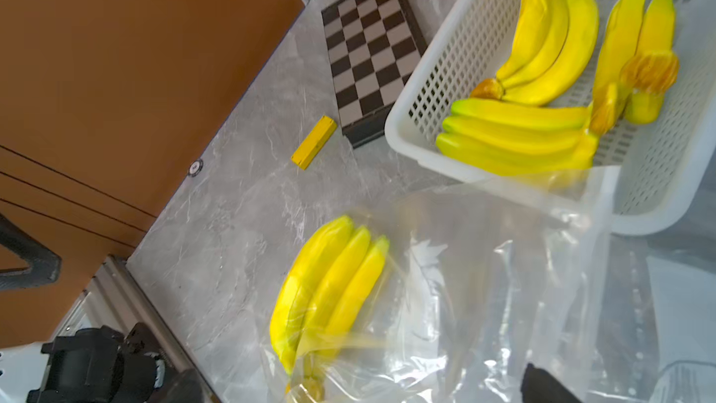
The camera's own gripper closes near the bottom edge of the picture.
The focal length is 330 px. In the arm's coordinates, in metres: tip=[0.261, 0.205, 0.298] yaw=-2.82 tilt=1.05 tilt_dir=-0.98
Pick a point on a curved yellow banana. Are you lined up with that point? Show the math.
Curved yellow banana: pixel (553, 83)
Where the gripper would land if lowered straight down: (490, 401)
Error right in the image ≈ 0.127 m
Error up in the image ≈ 0.297 m
Image right, in the arm's axes = (cos(yaw), sin(yaw)) = (cos(-2.82), sin(-2.82)) = (-0.949, -0.316)
Image up, in the arm's axes = (-sin(yaw), cos(yaw)) = (0.316, -0.949)
Move = error right * image right + error up * image up = 0.127 * (-0.949, -0.316) + 0.297 * (0.316, -0.949) = (-0.027, -0.322) m
Target = tip + move = (0.261, 0.205) + (-0.027, -0.322) = (0.234, -0.117) m
Length of the move = sqrt((-0.027)^2 + (-0.322)^2) = 0.323 m
Lined up (within 0.02 m)? 0.323 >= 0.02, so no
